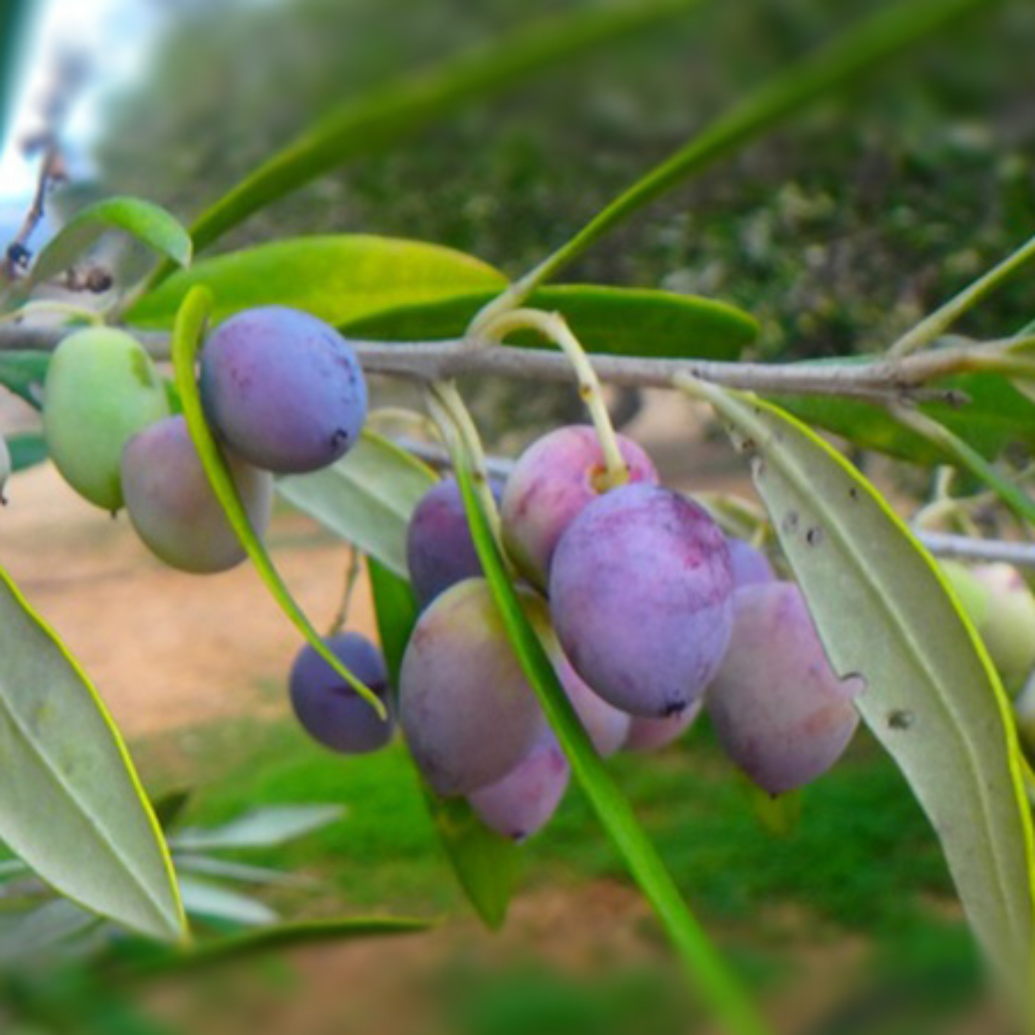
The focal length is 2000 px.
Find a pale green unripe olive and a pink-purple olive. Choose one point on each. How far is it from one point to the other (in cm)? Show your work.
Pale green unripe olive: pixel (100, 408), depth ≈ 19.8 cm
Pink-purple olive: pixel (642, 596), depth ≈ 17.2 cm
Offset in the image plane ≈ 5.3 cm
Depth offset = 19.8 - 17.2 = 2.6 cm
Straight-line distance = sqrt(offset in the image plane^2 + depth offset^2) = sqrt(5.3^2 + 2.6^2) = 5.9 cm
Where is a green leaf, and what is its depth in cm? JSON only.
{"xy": [909, 677], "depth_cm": 18.1}
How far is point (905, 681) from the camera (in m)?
0.18
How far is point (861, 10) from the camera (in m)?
0.09
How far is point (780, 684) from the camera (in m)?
0.20
